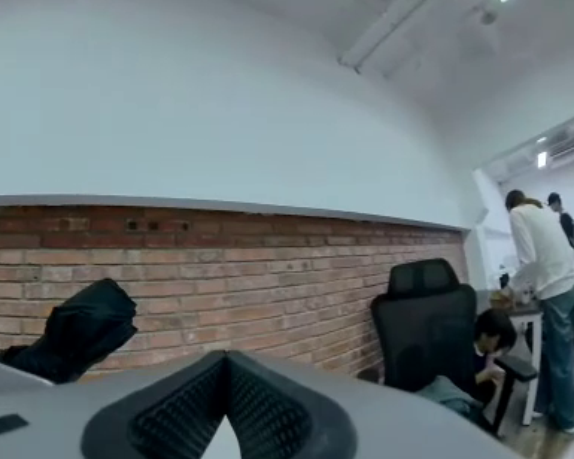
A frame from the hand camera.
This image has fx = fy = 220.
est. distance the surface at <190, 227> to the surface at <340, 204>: 67 centimetres.
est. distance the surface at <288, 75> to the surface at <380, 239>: 110 centimetres.
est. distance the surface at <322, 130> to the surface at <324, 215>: 47 centimetres.
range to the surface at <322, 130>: 116 centimetres.
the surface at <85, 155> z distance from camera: 51 centimetres.
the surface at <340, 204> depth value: 106 centimetres.
